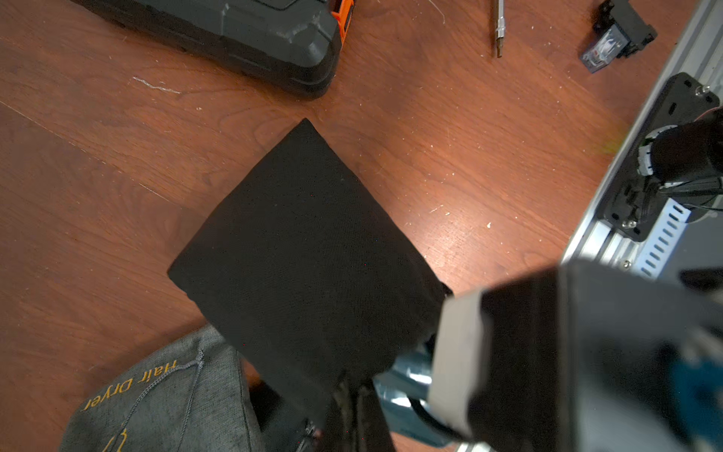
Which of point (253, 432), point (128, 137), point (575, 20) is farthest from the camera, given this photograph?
point (575, 20)

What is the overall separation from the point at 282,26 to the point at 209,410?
1.073 ft

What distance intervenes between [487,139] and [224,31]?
0.991 feet

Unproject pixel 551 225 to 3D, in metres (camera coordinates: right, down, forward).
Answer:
(0.256, -0.010, 0.332)

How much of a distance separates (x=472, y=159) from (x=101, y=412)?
47.0 cm

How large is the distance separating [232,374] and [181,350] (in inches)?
2.54

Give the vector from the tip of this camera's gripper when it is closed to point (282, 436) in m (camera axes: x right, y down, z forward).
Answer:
(-0.078, 0.151, 0.173)

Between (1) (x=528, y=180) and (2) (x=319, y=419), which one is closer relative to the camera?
(2) (x=319, y=419)

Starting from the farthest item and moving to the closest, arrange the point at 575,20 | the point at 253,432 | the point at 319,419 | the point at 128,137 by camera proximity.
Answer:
the point at 575,20
the point at 128,137
the point at 253,432
the point at 319,419

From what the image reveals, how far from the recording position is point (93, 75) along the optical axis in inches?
11.07

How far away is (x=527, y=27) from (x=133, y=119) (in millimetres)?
480

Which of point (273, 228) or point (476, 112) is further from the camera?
point (476, 112)

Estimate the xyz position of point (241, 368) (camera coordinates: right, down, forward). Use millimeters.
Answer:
(-123, 135, 273)

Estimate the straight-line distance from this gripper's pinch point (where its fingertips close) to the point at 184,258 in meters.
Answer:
0.211

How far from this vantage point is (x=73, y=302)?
0.954 feet

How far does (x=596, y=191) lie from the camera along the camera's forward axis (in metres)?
0.332

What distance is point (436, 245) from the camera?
1.055 feet

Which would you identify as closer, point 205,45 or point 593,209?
point 205,45

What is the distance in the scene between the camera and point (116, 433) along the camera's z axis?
0.756ft

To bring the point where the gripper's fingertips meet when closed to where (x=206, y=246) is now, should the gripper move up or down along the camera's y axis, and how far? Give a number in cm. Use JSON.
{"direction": "up", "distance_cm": 3.9}

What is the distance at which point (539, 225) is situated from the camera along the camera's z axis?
33.1 cm

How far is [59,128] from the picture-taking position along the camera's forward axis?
0.924ft

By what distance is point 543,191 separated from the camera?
328 millimetres

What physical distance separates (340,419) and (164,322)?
0.323 metres

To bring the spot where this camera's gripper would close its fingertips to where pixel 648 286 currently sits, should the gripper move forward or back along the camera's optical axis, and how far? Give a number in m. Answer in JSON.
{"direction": "back", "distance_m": 0.050}

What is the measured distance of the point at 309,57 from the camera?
0.226 metres

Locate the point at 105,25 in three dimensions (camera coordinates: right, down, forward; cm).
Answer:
(-27.6, -21.5, 27.9)
